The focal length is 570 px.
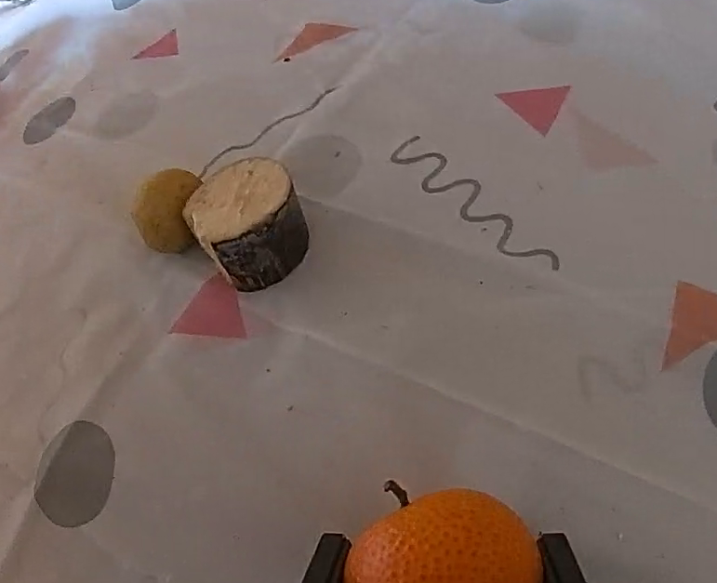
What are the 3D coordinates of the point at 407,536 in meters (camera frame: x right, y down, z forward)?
(0.008, 0.042, 0.092)

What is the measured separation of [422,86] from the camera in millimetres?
203

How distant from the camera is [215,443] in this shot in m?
0.143

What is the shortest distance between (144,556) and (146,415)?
0.130 ft

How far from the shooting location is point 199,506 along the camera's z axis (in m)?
0.135

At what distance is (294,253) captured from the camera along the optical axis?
16.6 centimetres

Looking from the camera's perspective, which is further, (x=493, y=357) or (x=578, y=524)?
(x=493, y=357)

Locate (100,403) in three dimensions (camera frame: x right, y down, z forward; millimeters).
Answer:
(-78, 30, 158)

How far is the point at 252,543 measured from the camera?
12.7 centimetres

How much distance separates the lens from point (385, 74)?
0.692ft

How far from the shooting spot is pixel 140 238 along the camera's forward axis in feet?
0.622

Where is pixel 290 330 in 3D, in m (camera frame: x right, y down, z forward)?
(-0.019, 0.010, 0.157)

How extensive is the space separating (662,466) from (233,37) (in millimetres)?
248

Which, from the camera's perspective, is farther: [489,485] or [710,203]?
[710,203]

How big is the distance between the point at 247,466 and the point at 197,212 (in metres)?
0.072

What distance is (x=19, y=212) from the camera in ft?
0.719

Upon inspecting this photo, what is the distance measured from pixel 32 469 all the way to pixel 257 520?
0.081 meters

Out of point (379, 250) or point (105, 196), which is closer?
point (379, 250)

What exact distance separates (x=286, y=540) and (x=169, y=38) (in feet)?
0.816

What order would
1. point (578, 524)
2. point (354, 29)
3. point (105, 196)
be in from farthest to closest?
1. point (354, 29)
2. point (105, 196)
3. point (578, 524)

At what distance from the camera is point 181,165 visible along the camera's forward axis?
20.6 centimetres

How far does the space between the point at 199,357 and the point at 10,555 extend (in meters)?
0.087

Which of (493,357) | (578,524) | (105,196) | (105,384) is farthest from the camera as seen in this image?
(105,196)
